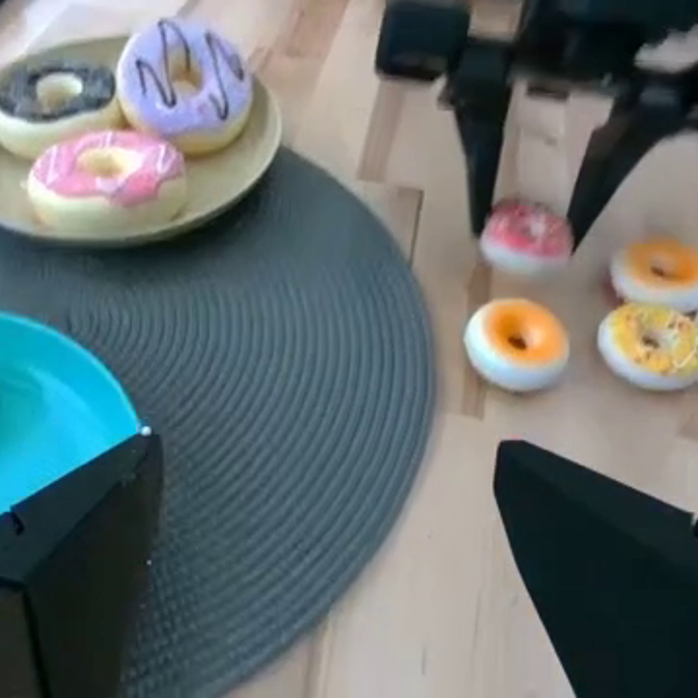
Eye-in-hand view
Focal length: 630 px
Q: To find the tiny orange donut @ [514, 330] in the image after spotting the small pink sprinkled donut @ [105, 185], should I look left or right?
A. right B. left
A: A
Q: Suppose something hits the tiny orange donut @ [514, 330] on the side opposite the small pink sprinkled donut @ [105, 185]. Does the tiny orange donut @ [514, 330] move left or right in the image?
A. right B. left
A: B
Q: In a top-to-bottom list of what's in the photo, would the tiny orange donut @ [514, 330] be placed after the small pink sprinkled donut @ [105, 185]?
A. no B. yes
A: B
